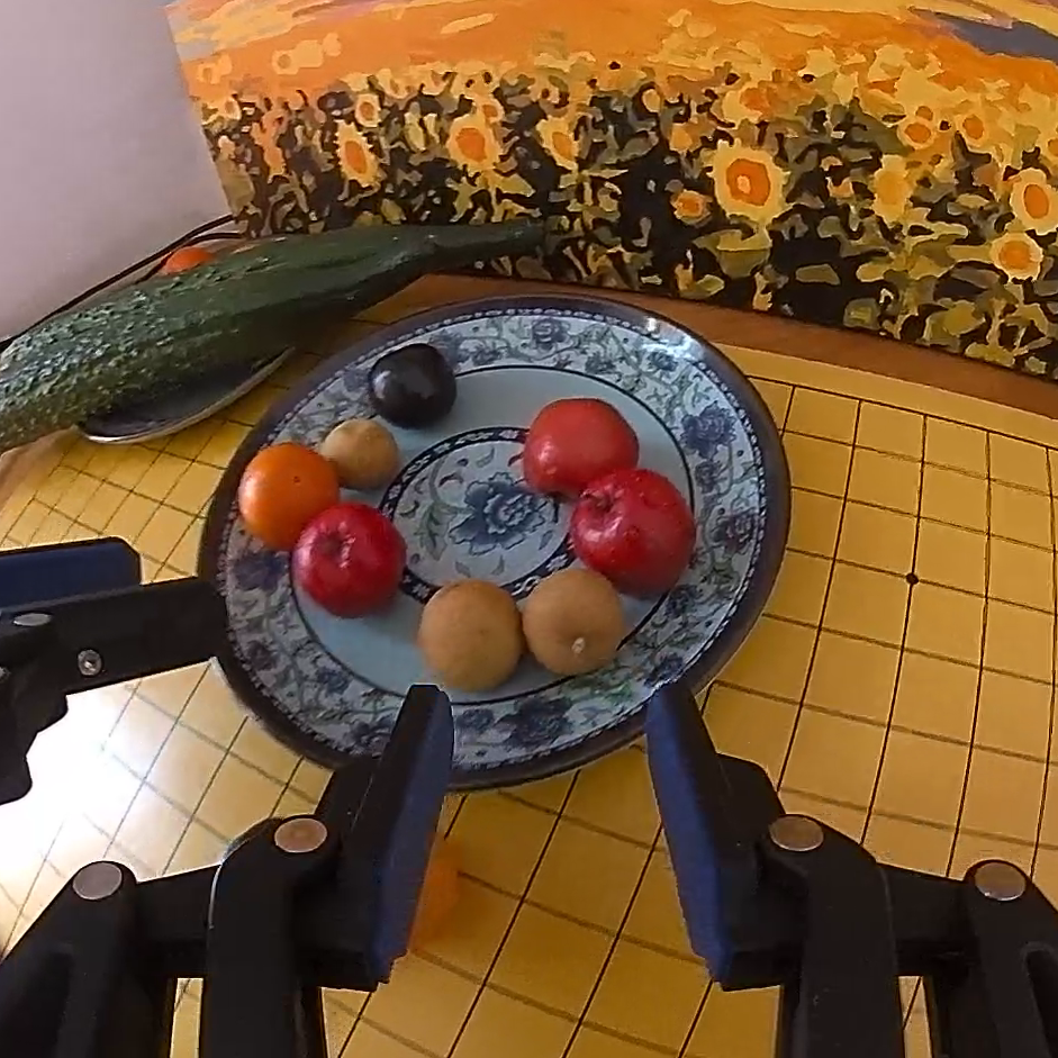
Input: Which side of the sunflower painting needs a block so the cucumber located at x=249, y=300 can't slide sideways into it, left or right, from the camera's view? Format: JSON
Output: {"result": "left"}
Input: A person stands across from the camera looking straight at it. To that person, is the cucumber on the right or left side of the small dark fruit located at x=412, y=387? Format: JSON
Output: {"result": "right"}
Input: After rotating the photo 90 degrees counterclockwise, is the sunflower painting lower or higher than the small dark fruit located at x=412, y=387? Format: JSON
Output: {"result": "higher"}
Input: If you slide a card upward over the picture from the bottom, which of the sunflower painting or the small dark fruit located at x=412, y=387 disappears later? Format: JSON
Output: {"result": "the sunflower painting"}
